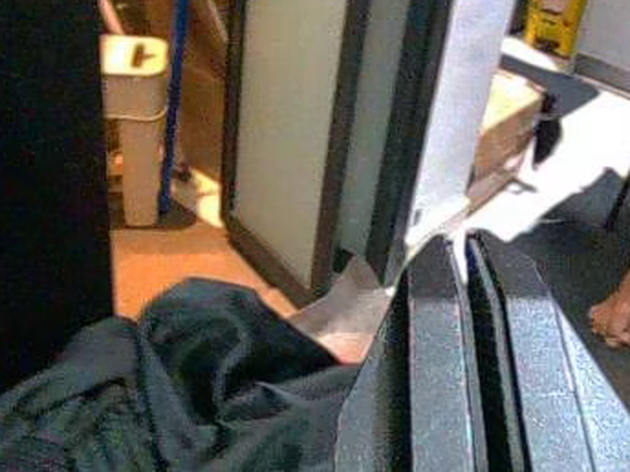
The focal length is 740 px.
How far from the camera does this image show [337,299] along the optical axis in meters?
1.246

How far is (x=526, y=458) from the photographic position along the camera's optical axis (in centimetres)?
7.0

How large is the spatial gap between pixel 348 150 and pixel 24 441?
0.732 m

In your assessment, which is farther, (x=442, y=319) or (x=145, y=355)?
(x=145, y=355)

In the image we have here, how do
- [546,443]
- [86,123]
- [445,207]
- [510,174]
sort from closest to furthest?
[546,443], [86,123], [445,207], [510,174]

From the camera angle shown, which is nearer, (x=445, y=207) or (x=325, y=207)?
(x=325, y=207)

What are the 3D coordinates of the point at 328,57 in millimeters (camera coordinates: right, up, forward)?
(19, 248, 1011)

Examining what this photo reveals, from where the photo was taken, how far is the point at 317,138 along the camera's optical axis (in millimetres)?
1086

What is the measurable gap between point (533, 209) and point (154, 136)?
80.7 cm

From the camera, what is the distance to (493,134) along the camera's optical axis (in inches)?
56.50

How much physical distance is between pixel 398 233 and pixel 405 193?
0.266 feet

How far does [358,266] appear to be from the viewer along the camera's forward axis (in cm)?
128.5

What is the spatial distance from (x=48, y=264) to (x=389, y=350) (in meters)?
0.381

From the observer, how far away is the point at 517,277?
0.297 ft

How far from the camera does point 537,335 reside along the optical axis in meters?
0.082

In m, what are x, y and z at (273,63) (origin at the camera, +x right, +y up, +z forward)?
(-0.063, 0.265, 1.125)

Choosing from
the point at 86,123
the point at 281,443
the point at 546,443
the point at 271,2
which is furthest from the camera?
the point at 271,2

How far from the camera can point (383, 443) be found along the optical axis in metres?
0.076

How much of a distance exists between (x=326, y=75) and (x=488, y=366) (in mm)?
974

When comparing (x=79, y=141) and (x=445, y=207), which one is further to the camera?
(x=445, y=207)

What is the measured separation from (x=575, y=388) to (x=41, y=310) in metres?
0.411

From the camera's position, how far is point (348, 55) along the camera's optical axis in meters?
0.972

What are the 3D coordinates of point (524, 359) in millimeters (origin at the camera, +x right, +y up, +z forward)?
(22, -13, 79)
